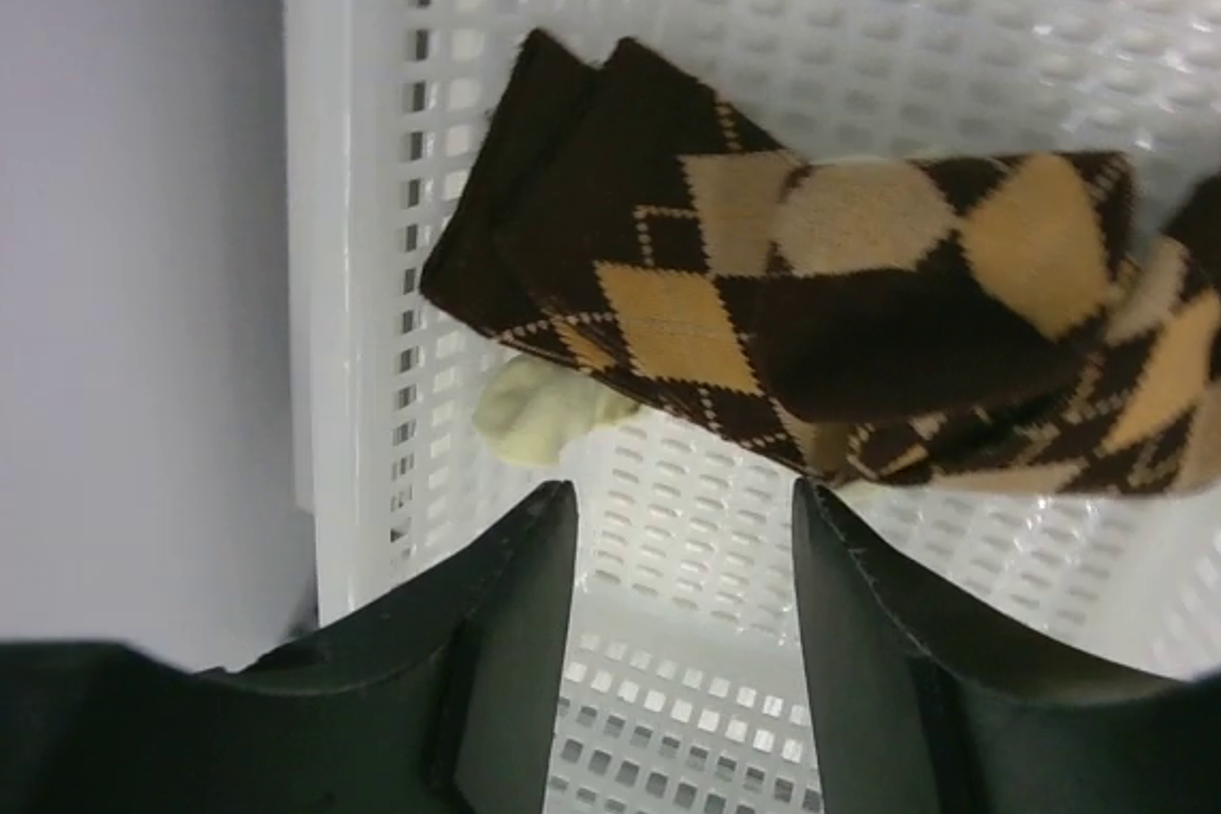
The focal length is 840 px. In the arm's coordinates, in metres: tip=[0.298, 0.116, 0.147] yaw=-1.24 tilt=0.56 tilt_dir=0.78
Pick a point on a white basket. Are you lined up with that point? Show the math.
White basket: pixel (1160, 16)
Where the gripper would land: (754, 371)
Offset right in the image ≈ 0.090 m
Offset up in the image ≈ 0.082 m
Image right, in the arm's axes = (cos(yaw), sin(yaw)) = (cos(-1.24), sin(-1.24)) = (0.325, -0.946)
Image up, in the arm's axes = (-sin(yaw), cos(yaw)) = (0.946, 0.325)
Move = offset right × image right + offset up × image up = 0.090 × (0.325, -0.946) + 0.082 × (0.946, 0.325) = (0.107, -0.058) m
Target = tip + move = (0.298, 0.116) + (0.107, -0.058) = (0.405, 0.058) m
Distance to move = √(0.107² + (-0.058)²) = 0.122 m
Lined up (within 0.02 m)? 0.122 ≥ 0.02, so no
